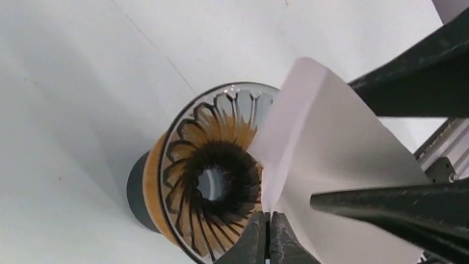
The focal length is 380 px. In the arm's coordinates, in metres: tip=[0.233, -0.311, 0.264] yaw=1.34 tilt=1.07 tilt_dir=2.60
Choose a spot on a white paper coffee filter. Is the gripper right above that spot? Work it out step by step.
White paper coffee filter: at (333, 161)
Where the gripper would land: (202, 221)
Gap right in the image: about 0.028 m
Gap up in the image: about 0.026 m
Image right, in the arm's axes = (cos(yaw), sin(yaw)) = (cos(1.34), sin(1.34)) = (0.229, 0.973)
Image up, in the arm's axes = (-sin(yaw), cos(yaw)) = (-0.973, 0.229)
Move = gap right * image right + gap up * image up = 0.028 * (0.229, 0.973) + 0.026 * (-0.973, 0.229) = (-0.019, 0.033) m
Goal = tip + move = (0.233, -0.311) + (-0.019, 0.033) = (0.214, -0.278) m
Length of the move = sqrt((-0.019)^2 + 0.033^2) = 0.038 m
Lined up (within 0.02 m)? 0.038 >= 0.02, so no
